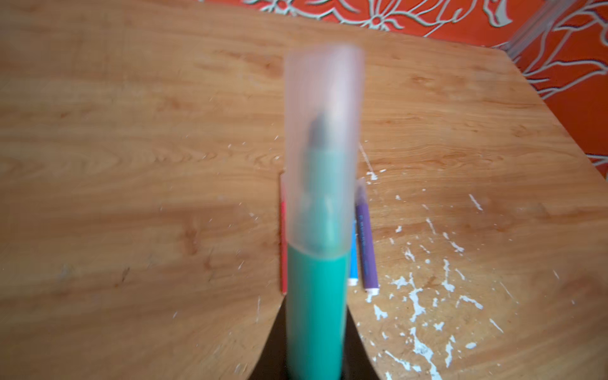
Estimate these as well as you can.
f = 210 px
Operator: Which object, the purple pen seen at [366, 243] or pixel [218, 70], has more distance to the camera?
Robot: Pixel [218, 70] is the farther one.
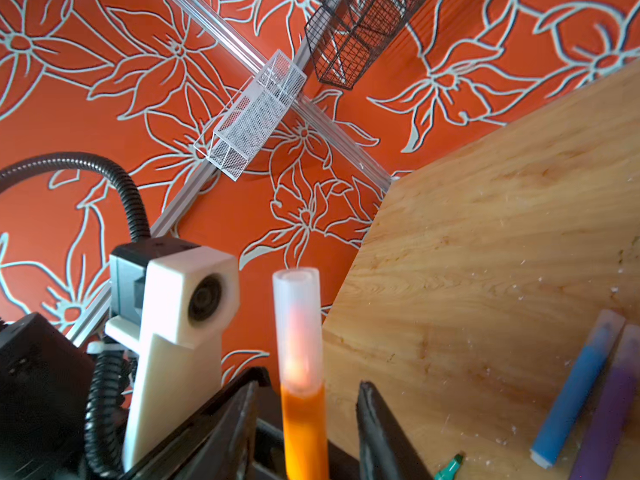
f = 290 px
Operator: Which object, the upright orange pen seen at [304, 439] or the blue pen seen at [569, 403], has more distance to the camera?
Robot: The blue pen is the farther one.
